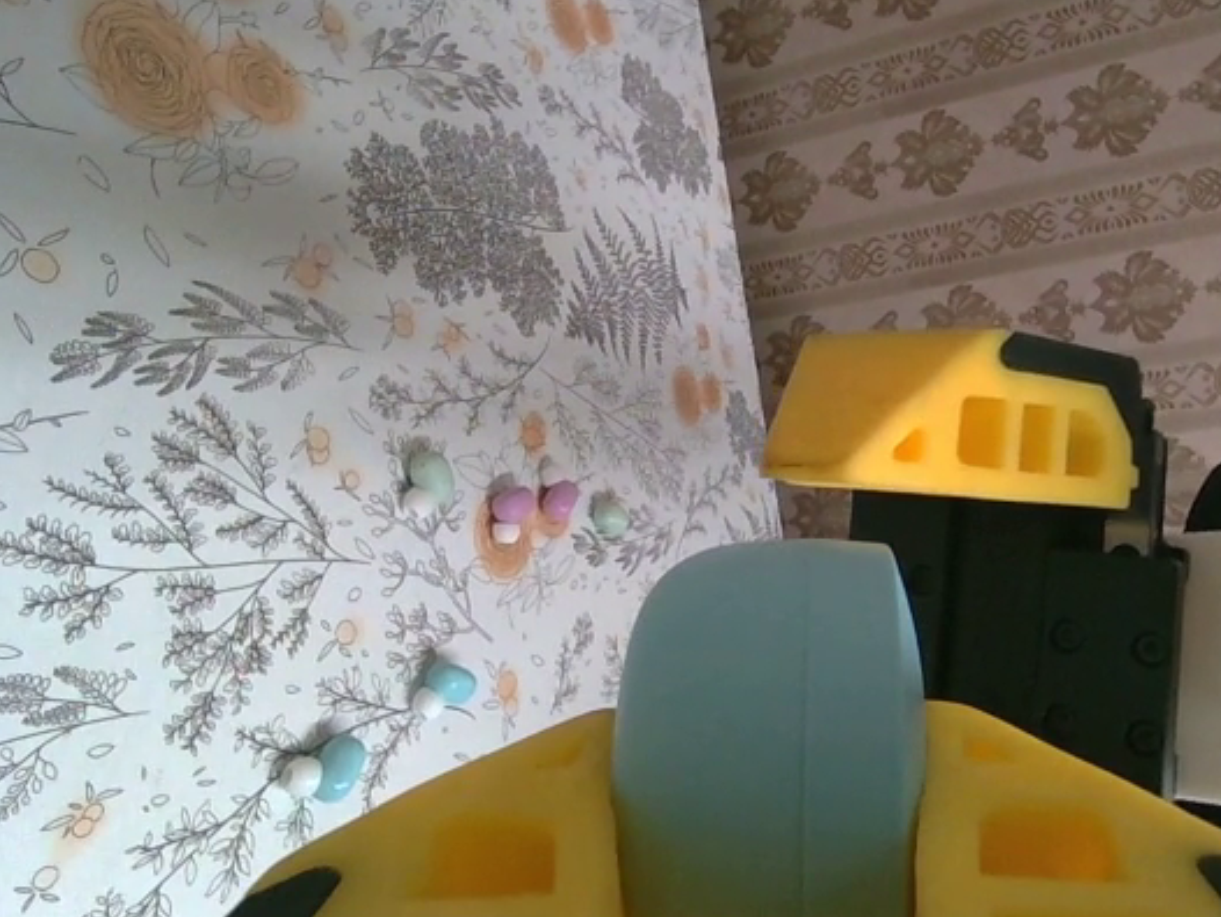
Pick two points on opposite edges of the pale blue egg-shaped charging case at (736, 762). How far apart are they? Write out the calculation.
Physical size: about 2.5 cm
Endpoints: (613, 762), (922, 762)
Size in pixels = 922 - 613 = 309 px
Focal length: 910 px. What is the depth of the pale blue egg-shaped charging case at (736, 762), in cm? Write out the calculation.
Distance from the camera = focal length * physical size / size in pixels = 910 * 2.5 / 309 = 7.4 cm
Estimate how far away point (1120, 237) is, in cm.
67.8
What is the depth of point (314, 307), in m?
0.326
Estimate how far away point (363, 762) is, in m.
0.303
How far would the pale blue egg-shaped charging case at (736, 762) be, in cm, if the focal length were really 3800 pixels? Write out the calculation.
Distance from the camera = focal length * physical size / size in pixels = 3800 * 2.5 / 309 = 30.7 cm
